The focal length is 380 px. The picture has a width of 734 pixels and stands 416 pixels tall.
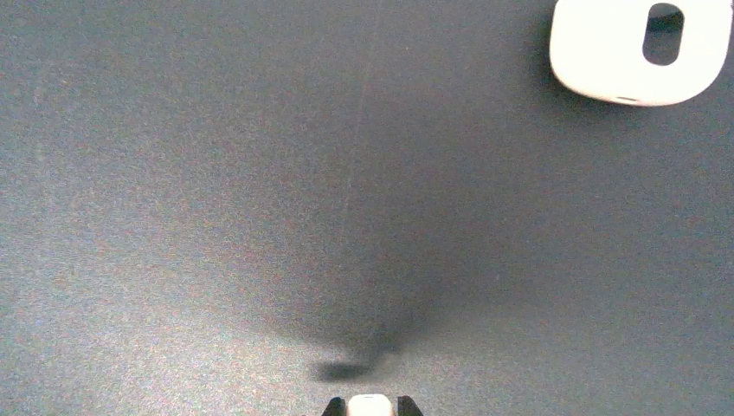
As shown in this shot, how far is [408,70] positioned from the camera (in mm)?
132

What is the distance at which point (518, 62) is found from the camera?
0.134 m

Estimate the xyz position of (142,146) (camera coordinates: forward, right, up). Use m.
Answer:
(0.127, -0.075, 0.022)

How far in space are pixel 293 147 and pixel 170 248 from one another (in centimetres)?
5.4

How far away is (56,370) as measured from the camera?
0.409ft

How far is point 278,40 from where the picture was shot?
0.426ft

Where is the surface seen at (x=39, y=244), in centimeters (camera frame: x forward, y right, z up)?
(12.5, -10.9, -1.2)

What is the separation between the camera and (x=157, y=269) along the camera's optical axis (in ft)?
0.416

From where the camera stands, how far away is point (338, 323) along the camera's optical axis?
0.425ft

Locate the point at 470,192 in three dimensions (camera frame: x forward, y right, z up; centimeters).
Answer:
(13.3, 3.8, 0.6)

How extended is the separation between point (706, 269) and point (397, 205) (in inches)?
4.62

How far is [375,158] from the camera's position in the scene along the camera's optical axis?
0.430 ft

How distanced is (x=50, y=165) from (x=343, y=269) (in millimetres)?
105

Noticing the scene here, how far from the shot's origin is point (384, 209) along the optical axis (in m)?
0.131

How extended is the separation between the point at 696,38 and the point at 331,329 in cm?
14.8

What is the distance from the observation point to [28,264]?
12.5 cm

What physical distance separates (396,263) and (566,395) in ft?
0.255

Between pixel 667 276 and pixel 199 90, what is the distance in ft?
0.592
